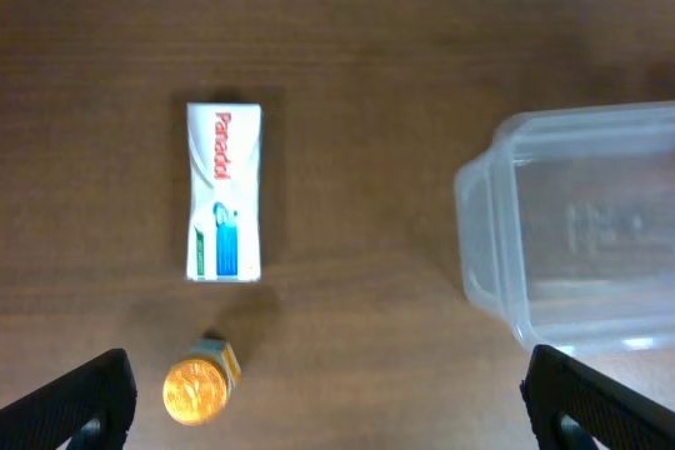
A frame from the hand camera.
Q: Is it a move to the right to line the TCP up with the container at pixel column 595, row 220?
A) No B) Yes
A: B
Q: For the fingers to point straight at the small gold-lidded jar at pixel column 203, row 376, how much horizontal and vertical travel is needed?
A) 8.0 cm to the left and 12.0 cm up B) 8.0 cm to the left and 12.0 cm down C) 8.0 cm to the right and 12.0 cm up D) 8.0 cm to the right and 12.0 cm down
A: B
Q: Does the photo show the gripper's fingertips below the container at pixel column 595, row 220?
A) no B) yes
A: B
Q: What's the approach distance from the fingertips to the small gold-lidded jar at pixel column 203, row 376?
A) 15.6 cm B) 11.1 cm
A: B
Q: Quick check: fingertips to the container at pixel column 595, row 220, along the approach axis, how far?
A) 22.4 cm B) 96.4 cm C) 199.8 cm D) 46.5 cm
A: A
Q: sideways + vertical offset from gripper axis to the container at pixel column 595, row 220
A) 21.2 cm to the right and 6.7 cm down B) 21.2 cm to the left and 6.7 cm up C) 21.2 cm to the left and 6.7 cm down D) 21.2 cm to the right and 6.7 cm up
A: A
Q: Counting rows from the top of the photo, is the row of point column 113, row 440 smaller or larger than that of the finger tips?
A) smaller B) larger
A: B
